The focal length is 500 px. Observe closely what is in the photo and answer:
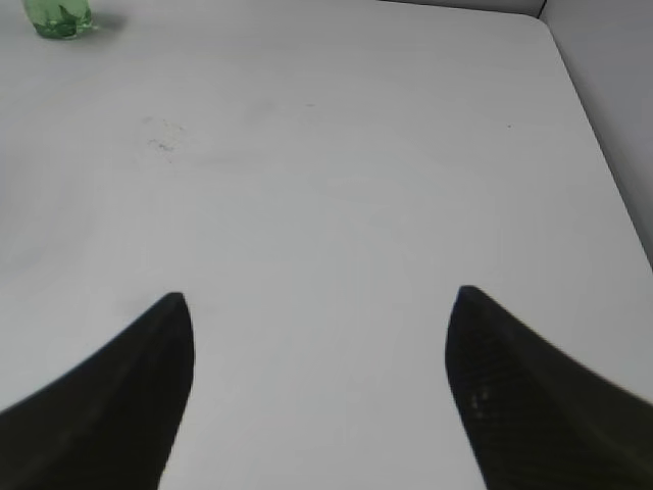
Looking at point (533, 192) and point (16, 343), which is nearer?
point (16, 343)

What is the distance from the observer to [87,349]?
31.4 centimetres

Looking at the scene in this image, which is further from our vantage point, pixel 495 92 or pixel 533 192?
pixel 495 92

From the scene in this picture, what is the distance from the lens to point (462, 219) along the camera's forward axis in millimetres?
404

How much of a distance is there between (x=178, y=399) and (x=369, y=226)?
0.295m

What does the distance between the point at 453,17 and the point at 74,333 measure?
0.535m

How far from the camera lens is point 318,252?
1.226 feet

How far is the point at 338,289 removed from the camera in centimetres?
35.5

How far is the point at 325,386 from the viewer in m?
0.310

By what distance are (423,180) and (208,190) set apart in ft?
0.594

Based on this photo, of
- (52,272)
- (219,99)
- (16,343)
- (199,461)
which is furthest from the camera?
(219,99)

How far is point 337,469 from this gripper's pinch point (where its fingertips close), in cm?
19.4

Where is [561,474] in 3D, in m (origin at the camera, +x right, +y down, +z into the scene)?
(0.033, 0.036, 0.072)

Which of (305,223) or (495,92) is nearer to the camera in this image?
(305,223)

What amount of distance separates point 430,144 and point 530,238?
0.125 meters

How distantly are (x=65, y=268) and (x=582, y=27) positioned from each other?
554 millimetres

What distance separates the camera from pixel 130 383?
3.31 inches

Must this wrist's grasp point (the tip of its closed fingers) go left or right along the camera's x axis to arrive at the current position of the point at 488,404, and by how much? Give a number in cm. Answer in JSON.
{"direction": "right", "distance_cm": 3.3}

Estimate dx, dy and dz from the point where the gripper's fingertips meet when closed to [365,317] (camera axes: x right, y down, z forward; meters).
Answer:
(0.027, 0.037, 0.221)

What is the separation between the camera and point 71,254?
0.358 metres

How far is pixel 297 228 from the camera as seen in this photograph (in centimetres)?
38.7

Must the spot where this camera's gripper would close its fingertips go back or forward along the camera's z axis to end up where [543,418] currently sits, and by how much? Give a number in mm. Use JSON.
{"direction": "back", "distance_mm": 44}

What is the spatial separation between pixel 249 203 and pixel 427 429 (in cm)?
21.0

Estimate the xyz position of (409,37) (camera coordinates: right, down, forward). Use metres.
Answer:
(0.093, -0.217, 0.577)

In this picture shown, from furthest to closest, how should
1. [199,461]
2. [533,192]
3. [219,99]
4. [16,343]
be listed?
[219,99]
[533,192]
[16,343]
[199,461]

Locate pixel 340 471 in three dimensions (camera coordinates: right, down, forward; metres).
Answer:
(0.006, 0.136, 0.281)

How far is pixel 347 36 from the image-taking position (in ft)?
1.869
